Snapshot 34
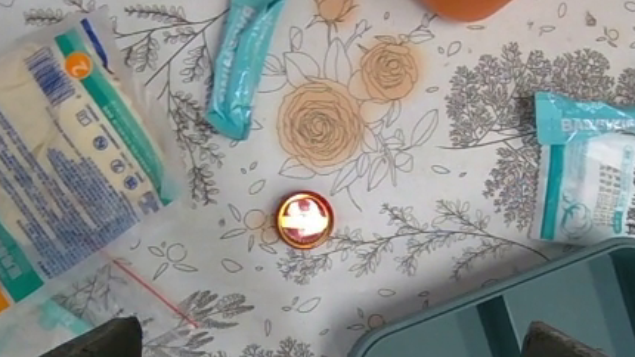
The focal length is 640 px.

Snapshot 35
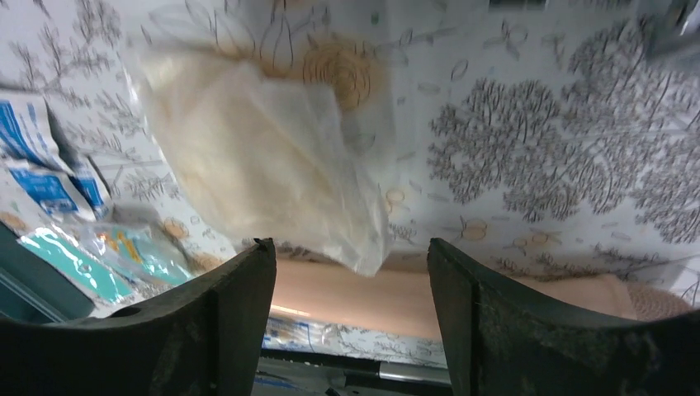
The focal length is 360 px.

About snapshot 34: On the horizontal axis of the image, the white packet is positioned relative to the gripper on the right.
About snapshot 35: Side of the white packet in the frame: left.
